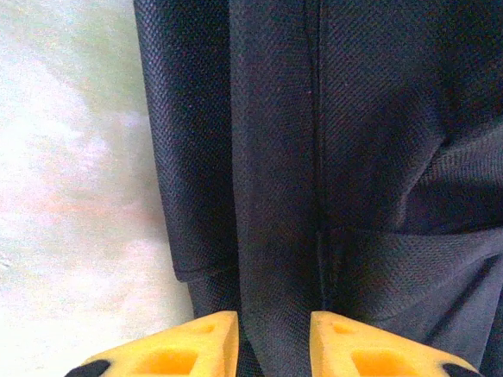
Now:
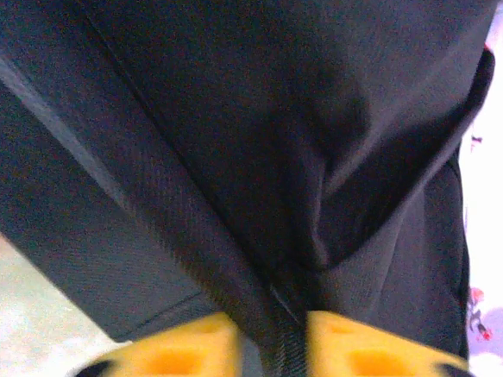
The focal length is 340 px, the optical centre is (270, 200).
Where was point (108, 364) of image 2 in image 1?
on the gripper
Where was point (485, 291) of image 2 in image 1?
out of view
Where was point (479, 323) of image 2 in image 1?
out of view
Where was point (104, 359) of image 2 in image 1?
on the gripper
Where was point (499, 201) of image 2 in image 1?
out of view
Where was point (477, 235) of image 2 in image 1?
out of view
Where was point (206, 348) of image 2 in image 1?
on the gripper
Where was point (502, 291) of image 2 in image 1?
out of view
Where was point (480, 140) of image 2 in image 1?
out of view
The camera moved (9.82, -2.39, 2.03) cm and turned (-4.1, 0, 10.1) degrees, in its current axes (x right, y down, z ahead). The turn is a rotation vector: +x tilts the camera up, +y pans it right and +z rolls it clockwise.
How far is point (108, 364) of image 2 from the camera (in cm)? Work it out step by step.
In image 1: it moves with the camera, so can't triangulate
Depth ≈ 6.3 cm
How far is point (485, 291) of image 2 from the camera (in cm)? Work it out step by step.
In image 1: out of view, so can't triangulate
Depth ≈ 64.3 cm
